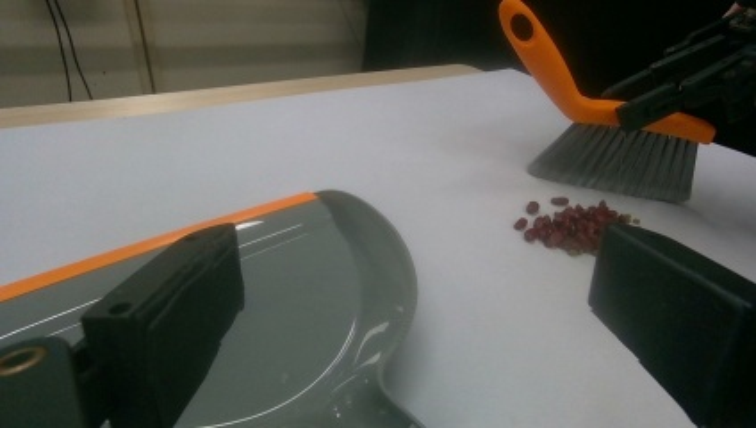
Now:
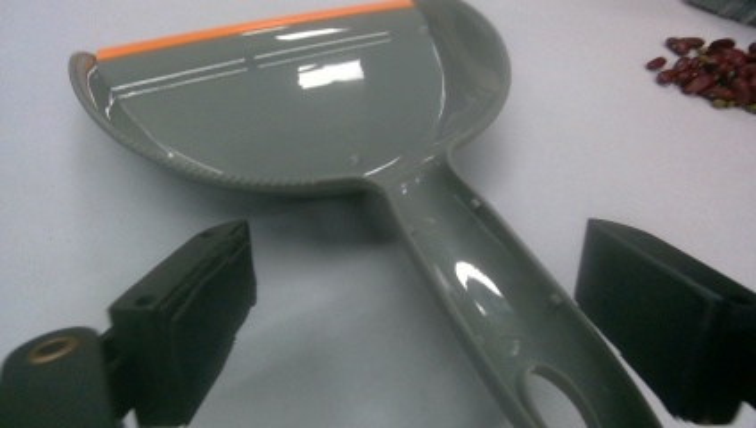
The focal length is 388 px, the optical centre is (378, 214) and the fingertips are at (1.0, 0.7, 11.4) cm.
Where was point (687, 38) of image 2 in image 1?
[537, 201]
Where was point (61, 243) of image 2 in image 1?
out of view
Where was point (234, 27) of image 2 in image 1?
[149, 242]
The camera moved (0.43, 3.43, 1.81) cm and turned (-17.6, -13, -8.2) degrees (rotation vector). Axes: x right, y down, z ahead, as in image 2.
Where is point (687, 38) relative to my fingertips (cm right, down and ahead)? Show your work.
In image 1: (537, 201)
Lens distortion: small
Corrected for the turn = (537, 201) rotated by (17.6, 13, 8.2) degrees = (676, 101)
Shift in y = 101 - 38 = 63 px
Pixels from centre = 101 - 214 = -113 px
Depth = (focal length * move down - pixels from centre * move ahead) / shift = (388 * 3.43 - (-113) * 1.81) / 63 = (1330.84 - (-204.53)) / 63 = 1535.37 / 63 = 24.4 cm
Right of the camera ~ 19.6 cm
Down from the camera ~ -11.2 cm
Offset = (right, down, depth) - fingertips = (19.6, -11.2, 24.4) - (1.0, 0.7, 11.4) = (18.6, -11.9, 13.0) cm
Would the fingertips close on that exact spot? no
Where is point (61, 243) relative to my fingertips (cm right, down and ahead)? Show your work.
In image 1: out of view, so can't triangulate
Estimated depth ~ 13.6 cm
Right of the camera = (x - centre x) * depth / focal length = (61 - 378) * 13.6 / 388 = -11.1 cm
Down from the camera = (y - centre y) * depth / focal length = (243 - 214) * 13.6 / 388 = 1.0 cm
Offset = (right, down, depth) - fingertips = (-11.1, 1.0, 13.6) - (1.0, 0.7, 11.4) = (-12.1, 0.3, 2.2) cm
Would the fingertips close on that exact spot? no
